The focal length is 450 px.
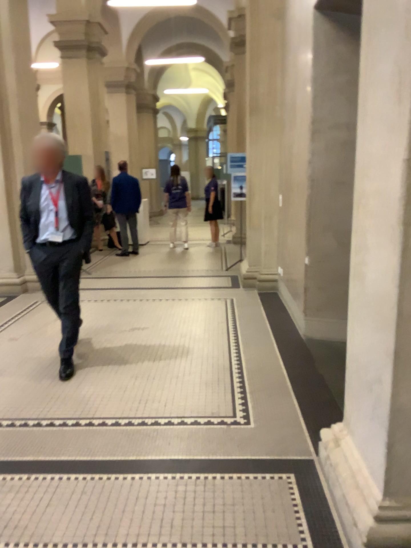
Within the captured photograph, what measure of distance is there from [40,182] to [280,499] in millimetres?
2591

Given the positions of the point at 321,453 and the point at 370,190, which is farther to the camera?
the point at 321,453

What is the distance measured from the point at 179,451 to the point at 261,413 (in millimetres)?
616

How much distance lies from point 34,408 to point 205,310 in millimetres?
2325

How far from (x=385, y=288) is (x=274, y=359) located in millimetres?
1951

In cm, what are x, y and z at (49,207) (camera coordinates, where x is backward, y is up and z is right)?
(-334, 45, -115)

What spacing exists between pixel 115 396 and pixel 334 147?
8.44 feet

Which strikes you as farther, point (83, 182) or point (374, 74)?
point (83, 182)

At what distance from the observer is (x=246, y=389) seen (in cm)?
308

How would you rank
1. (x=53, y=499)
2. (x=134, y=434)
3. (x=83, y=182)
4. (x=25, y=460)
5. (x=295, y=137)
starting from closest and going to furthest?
(x=53, y=499) → (x=25, y=460) → (x=134, y=434) → (x=83, y=182) → (x=295, y=137)

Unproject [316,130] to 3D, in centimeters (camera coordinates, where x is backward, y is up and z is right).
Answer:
(-367, 112, 91)

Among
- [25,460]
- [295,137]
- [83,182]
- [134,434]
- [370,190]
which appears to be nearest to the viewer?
[370,190]

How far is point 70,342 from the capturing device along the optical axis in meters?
3.42

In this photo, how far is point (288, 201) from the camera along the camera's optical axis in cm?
402

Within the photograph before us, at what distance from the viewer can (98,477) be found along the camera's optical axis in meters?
2.22

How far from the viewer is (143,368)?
3498 mm

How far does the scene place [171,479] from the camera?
2186 millimetres

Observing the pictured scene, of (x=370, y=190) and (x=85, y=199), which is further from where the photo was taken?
(x=85, y=199)

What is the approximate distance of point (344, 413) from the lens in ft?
6.29

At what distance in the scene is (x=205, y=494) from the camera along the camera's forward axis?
208 centimetres

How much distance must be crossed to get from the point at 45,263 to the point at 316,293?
2.27m

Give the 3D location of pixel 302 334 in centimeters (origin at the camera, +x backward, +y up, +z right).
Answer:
(-407, -59, 88)

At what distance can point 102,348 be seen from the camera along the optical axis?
12.8ft
